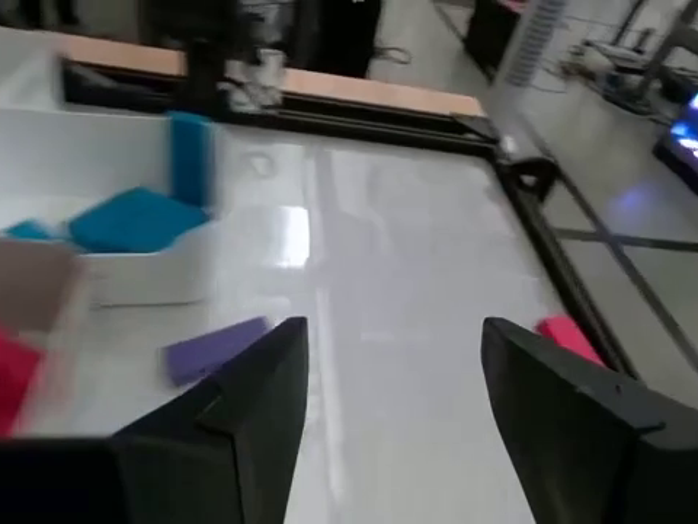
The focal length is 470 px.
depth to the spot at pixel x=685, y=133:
2.81 m
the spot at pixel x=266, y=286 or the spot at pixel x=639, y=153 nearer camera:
The spot at pixel x=266, y=286
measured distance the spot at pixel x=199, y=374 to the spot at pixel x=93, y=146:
0.23 m
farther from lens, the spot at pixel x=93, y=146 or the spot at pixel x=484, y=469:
The spot at pixel x=93, y=146
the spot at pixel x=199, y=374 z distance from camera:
0.32 m
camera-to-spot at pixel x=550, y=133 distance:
2.78 m
